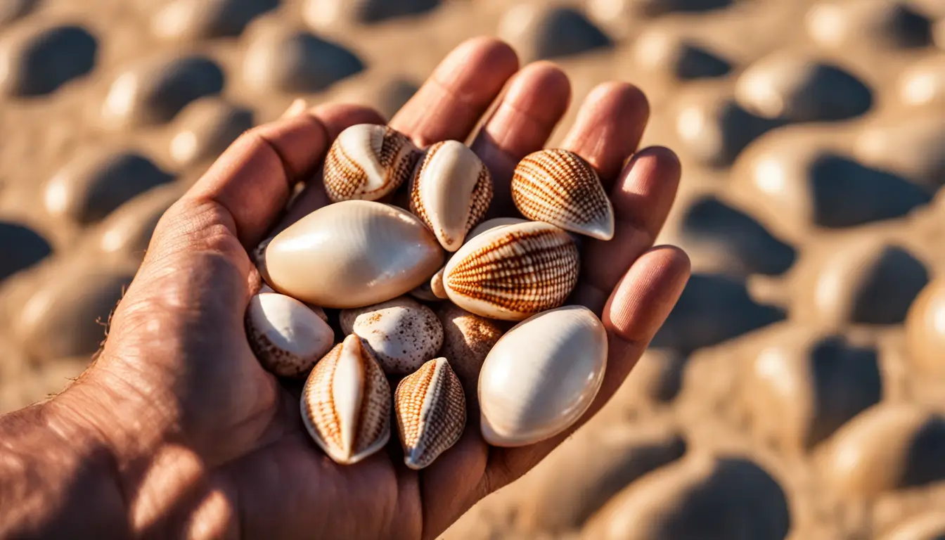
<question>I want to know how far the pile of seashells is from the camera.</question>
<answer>That's 390 mm.</answer>
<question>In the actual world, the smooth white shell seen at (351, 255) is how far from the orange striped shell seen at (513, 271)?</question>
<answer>Close to 49 mm.</answer>
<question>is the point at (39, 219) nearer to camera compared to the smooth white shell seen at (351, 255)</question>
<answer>No</answer>
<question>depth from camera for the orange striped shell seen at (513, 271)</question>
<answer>It's about 388 mm away.</answer>
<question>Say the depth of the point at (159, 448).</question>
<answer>Approximately 352 mm.</answer>
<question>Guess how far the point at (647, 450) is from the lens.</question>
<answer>The camera is 425 mm from the point at (647, 450).</answer>
